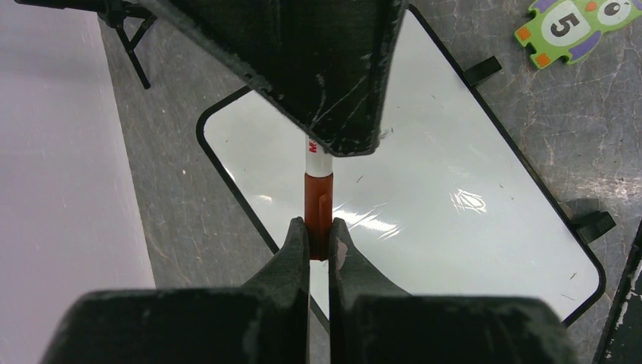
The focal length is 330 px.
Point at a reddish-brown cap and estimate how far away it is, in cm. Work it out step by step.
Position in the image: (318, 201)
Edge pixels: (304, 217), (331, 217)
Size in pixels = 331 - 304 = 27 px
True size: about 1.0 cm
Depth = focal length * true size / size in pixels = 330 * 1.0 / 27 = 12.2 cm
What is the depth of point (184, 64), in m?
0.452
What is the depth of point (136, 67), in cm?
46.7
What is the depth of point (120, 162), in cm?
59.6
